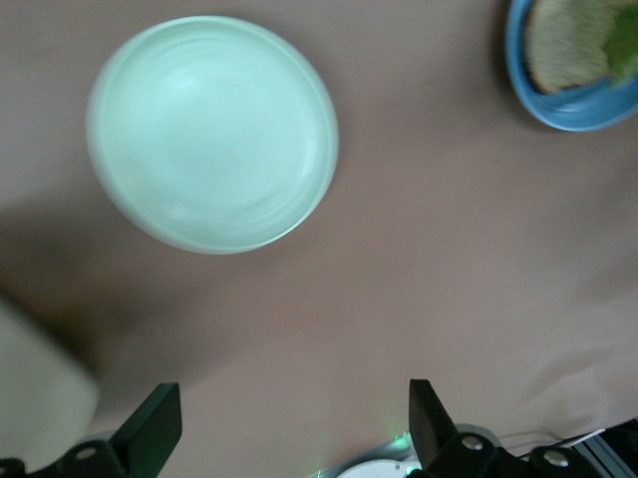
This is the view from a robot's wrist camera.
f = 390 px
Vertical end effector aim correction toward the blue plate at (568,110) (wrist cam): up
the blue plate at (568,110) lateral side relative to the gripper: right
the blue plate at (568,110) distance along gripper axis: 9.6 inches
